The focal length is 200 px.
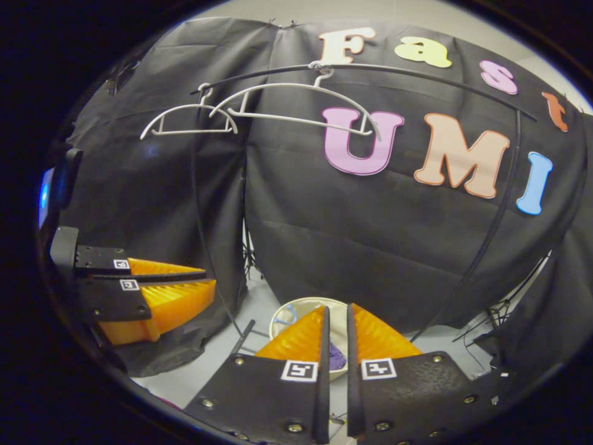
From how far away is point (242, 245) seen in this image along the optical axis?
111.5cm

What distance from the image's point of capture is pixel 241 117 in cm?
77.5

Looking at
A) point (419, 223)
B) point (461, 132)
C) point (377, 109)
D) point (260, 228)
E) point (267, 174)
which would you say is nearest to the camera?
point (461, 132)

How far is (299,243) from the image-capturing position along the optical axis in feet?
3.135

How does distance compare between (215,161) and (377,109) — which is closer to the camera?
(377,109)

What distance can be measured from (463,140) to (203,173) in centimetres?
100.6

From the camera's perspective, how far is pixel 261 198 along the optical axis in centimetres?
95.2

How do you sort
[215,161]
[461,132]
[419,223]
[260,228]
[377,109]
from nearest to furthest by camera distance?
1. [461,132]
2. [377,109]
3. [419,223]
4. [215,161]
5. [260,228]

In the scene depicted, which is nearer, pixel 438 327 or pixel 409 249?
pixel 409 249

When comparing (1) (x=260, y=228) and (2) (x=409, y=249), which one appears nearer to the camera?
(2) (x=409, y=249)

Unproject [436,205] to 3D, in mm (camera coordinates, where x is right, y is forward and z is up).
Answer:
(513, 593, 77)

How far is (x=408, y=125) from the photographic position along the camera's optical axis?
538mm

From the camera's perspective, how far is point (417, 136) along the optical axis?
0.538 metres

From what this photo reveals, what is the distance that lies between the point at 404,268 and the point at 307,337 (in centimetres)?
81.5

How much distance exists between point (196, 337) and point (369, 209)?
46.05 inches

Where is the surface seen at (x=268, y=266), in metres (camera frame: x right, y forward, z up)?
(-0.172, 1.128, -0.291)

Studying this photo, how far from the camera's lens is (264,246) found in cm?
107.3

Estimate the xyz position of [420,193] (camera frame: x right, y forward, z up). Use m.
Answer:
(0.449, 0.611, 0.125)

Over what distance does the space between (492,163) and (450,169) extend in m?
0.179

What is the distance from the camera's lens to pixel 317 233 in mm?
890

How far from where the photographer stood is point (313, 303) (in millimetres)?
778

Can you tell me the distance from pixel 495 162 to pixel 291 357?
0.823m

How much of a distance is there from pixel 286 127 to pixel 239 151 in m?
0.265
